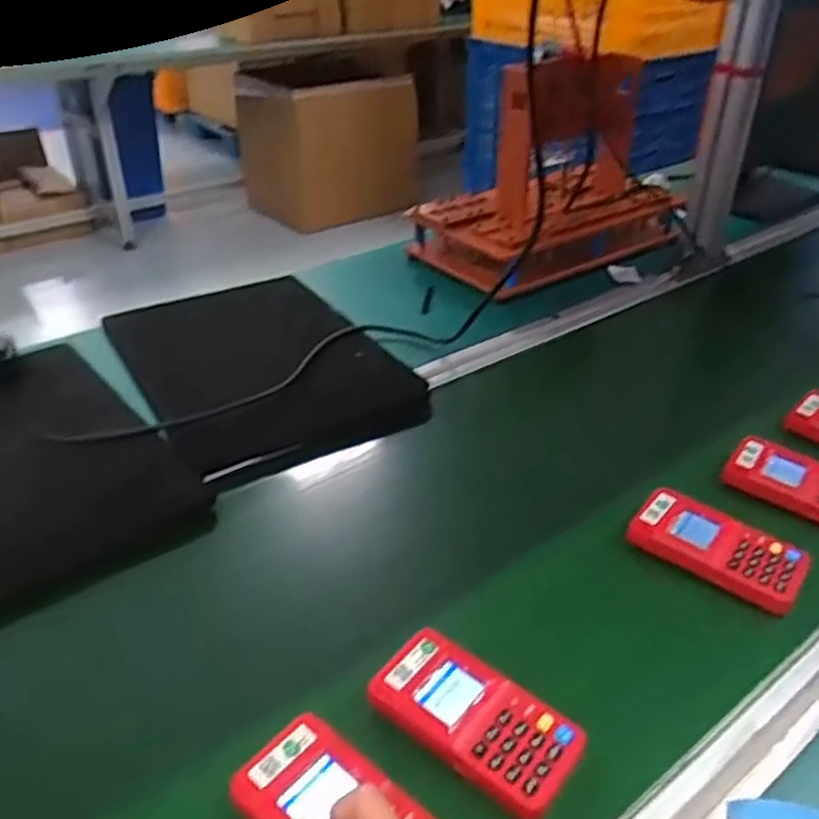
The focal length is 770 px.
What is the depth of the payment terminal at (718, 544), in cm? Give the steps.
Opposite edges: (637, 510), (802, 588)
Physical size: about 14.2 cm
Apparent size = sqrt((802 - 637)^2 + (588 - 510)^2) = 183 px
Distance = focal length * physical size / apparent size = 770 * 14.2 / 183 = 59.7 cm
